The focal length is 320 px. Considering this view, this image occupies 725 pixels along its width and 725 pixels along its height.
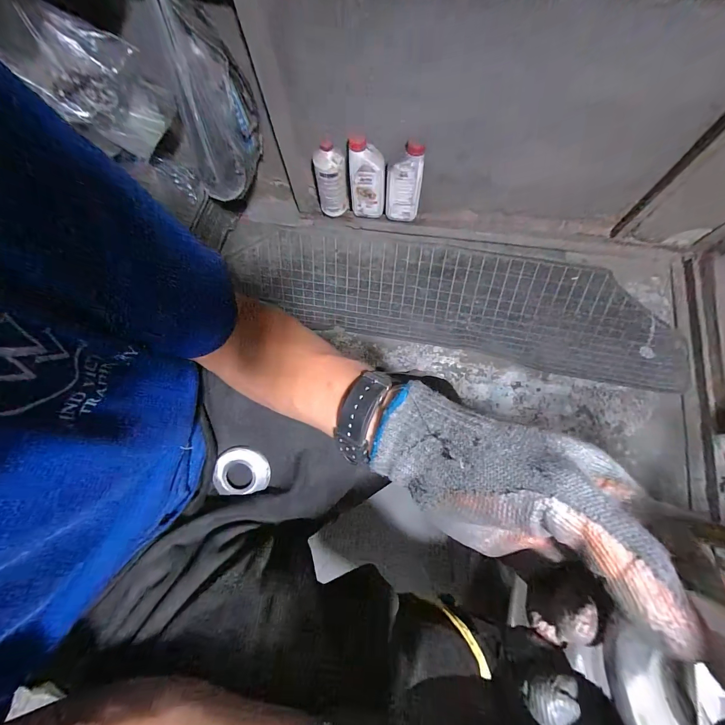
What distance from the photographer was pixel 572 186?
89.5cm

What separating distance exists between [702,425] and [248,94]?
4.642 ft

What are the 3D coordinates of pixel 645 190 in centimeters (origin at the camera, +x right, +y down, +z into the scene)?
(73.6, -44.7, 84.3)

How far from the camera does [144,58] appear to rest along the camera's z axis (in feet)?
2.134

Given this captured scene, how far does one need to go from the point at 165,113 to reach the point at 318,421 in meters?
0.894

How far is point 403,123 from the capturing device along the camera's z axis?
0.860 metres

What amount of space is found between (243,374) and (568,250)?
1084 millimetres

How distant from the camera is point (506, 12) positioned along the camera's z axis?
0.567m

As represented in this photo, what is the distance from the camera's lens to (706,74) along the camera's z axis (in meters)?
0.616

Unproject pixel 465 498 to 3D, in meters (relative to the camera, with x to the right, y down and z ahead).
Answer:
(0.051, 0.068, 0.162)

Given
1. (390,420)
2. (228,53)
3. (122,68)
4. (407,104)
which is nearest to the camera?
(390,420)

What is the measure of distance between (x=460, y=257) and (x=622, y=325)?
1.655 ft

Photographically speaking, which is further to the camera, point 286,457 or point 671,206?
point 671,206

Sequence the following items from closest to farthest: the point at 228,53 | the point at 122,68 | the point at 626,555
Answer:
1. the point at 626,555
2. the point at 122,68
3. the point at 228,53

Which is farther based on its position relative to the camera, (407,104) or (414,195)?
(414,195)

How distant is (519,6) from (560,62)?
0.524 feet

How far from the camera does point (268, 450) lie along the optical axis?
402 millimetres

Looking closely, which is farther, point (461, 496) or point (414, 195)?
point (414, 195)

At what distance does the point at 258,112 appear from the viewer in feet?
2.747

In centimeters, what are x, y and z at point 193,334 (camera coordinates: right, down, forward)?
(-14.8, -2.4, 28.4)

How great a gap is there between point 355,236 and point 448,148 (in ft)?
1.177

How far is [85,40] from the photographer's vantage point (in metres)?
0.585

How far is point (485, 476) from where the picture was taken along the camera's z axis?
0.155 m
